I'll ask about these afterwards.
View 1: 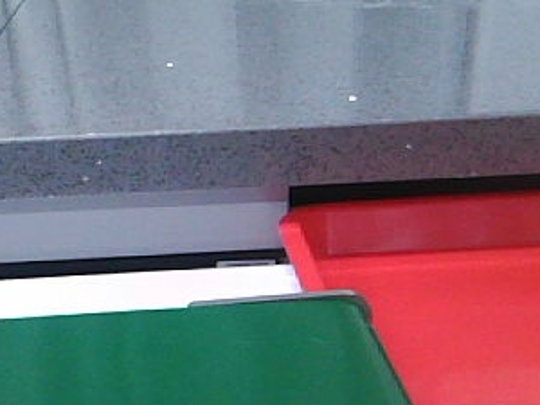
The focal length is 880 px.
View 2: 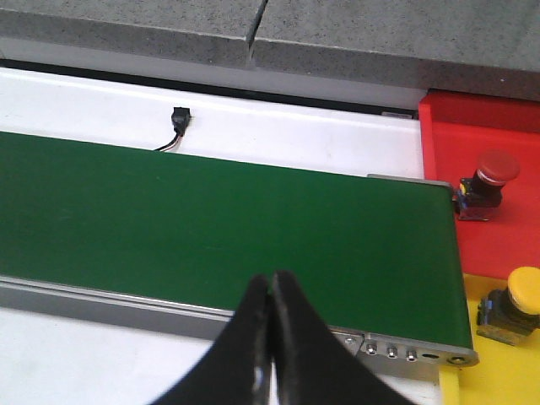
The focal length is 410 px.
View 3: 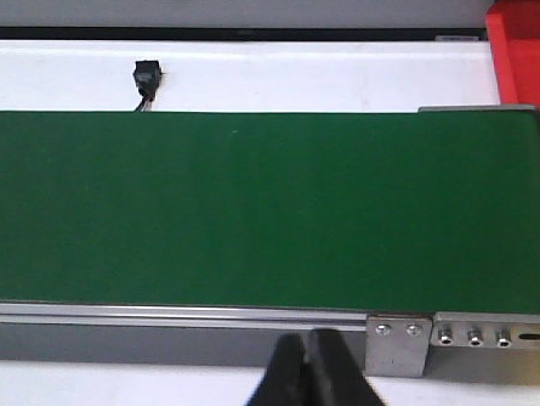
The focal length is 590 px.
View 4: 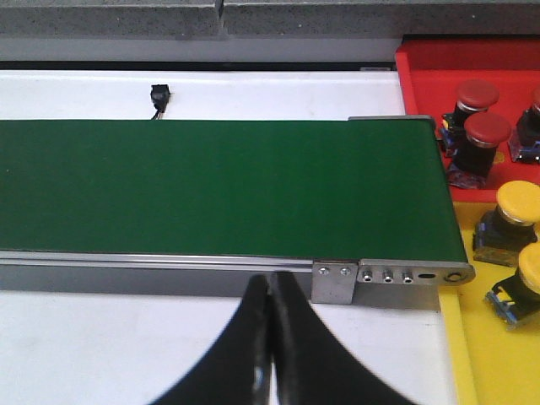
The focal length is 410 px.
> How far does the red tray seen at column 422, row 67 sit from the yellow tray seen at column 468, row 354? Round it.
My estimate is 36 cm.
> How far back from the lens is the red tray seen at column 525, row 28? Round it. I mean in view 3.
I'd estimate 51 cm.
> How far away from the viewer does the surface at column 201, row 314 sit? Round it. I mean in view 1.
Depth: 36 cm.
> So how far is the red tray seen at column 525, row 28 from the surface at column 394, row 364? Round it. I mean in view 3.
34 cm or so.
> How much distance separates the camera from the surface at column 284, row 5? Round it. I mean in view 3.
53 cm from the camera.
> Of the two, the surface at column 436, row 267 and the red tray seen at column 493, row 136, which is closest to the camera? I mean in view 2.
The surface at column 436, row 267 is closer to the camera.
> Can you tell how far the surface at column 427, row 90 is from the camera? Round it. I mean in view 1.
Close to 58 cm.
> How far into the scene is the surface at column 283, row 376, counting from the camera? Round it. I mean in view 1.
Maybe 32 cm.
